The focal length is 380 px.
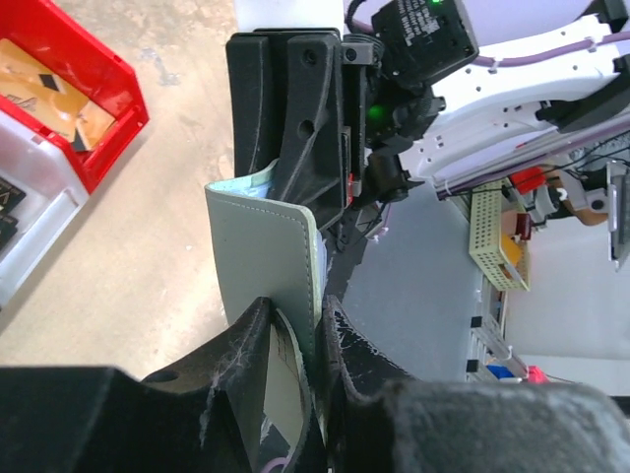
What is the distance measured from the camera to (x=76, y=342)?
357 mm

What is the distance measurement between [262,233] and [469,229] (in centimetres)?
99.7

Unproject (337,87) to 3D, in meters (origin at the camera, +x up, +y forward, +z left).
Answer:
(0.076, 0.191, -0.009)

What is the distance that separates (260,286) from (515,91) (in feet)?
1.050

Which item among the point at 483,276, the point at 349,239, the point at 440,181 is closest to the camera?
the point at 349,239

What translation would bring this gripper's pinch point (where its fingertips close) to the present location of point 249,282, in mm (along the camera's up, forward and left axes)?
(8, 4, 20)

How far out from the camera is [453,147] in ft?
1.692

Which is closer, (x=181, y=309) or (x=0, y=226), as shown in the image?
(x=0, y=226)

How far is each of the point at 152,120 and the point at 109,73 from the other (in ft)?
0.297

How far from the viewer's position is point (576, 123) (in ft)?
1.386

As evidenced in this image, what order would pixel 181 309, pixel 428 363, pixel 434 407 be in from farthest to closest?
pixel 428 363 > pixel 181 309 > pixel 434 407

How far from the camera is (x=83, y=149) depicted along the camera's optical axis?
1.303 ft

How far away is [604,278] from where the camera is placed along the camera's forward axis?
103.07 inches

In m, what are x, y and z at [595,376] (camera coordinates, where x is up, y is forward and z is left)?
(-0.795, 2.200, -1.600)

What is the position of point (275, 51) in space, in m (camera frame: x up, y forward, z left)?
(0.095, 0.193, 0.023)

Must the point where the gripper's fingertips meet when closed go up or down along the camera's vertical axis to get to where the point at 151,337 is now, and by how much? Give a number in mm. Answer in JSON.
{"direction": "down", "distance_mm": 79}

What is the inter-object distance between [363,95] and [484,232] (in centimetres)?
87.2

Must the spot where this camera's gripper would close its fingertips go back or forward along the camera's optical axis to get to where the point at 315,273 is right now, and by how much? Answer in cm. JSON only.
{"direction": "back", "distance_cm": 2.4}

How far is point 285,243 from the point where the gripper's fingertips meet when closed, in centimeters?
3.1

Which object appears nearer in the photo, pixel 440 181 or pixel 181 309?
pixel 181 309

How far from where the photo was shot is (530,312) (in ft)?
9.169

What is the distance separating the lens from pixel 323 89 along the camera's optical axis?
0.183m

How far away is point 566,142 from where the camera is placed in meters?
0.769

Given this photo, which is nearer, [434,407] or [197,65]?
[434,407]

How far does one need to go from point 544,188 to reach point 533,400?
62.47 inches

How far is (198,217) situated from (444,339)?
581mm

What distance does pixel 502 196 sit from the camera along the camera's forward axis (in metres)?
1.029
